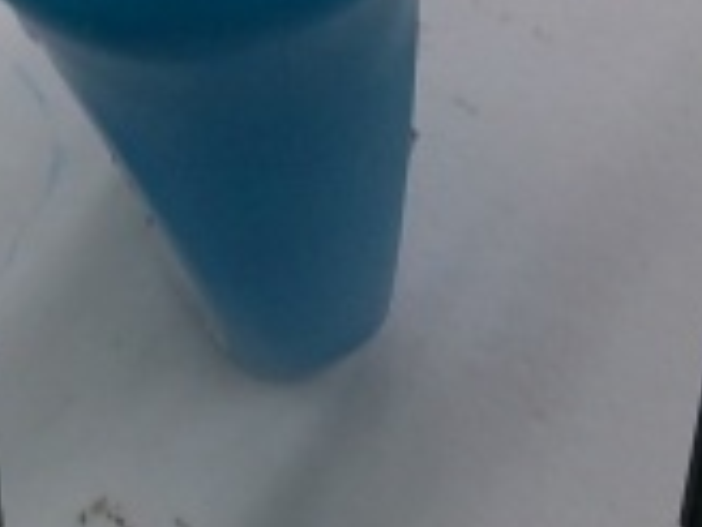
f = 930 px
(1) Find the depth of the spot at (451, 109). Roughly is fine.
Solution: approx. 248 mm
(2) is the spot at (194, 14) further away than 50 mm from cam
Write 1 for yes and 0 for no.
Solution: 1
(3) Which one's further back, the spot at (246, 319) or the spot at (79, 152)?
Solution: the spot at (79, 152)
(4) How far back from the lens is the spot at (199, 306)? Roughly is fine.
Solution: approx. 231 mm
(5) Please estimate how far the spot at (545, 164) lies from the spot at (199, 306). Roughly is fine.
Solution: approx. 94 mm
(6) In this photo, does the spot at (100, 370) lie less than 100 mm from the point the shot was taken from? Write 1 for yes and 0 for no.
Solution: 0
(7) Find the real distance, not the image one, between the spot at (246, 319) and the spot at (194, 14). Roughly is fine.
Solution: approx. 98 mm
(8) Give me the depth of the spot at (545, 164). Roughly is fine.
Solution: approx. 244 mm
